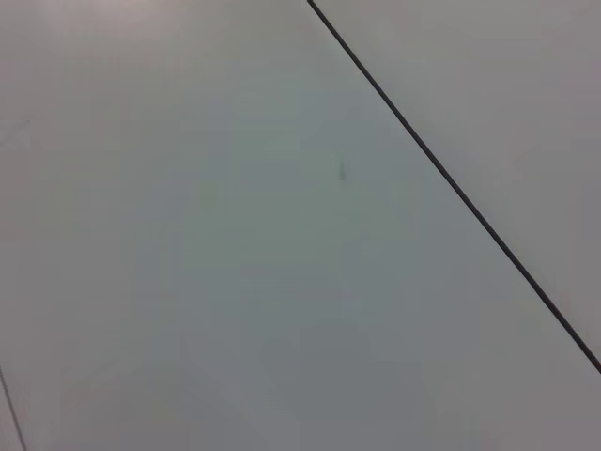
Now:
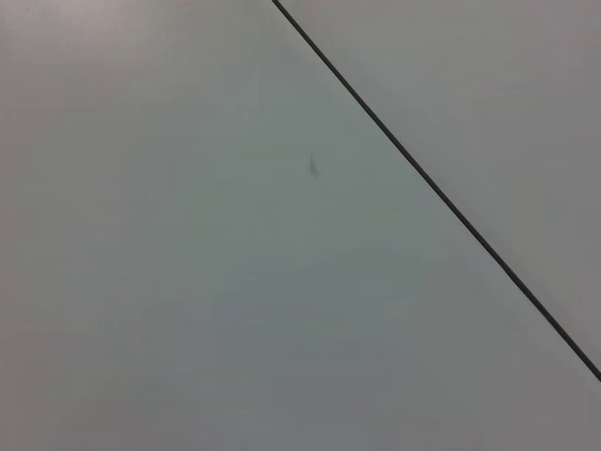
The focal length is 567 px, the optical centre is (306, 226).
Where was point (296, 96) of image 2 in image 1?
[328, 100]
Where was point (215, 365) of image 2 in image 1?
[237, 363]
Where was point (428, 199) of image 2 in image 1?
[457, 210]
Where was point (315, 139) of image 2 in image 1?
[345, 144]
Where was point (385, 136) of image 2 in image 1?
[416, 144]
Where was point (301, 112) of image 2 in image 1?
[333, 116]
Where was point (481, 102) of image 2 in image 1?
[516, 115]
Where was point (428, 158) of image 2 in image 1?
[459, 168]
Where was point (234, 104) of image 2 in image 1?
[266, 106]
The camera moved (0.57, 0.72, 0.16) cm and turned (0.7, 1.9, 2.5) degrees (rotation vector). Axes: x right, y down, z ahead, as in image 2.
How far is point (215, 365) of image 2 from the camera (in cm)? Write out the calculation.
Match in image 1: (237, 363)
Lens distortion: small
Without the rotation = (237, 363) rotated by (-0.7, -1.9, -2.5) degrees = (224, 374)
Parallax in x = 224 - 215 = 9 px, too small to triangulate
Depth by eye: about 37.2 cm
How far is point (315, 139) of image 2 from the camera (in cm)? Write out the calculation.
Match in image 1: (345, 144)
Lens distortion: small
Without the rotation = (345, 144) rotated by (-0.7, -1.9, -2.5) degrees = (323, 150)
Parallax in y = 150 - 139 = 11 px
Pixels from centre = 150 - 226 = -76 px
Depth = (focal length * move down - pixels from centre * move ahead) / parallax = (567 * 0.72 - (-76) * 0.16) / 11 = (408.24 - (-12.16)) / 11 = 420.4 / 11 = 38.2 cm
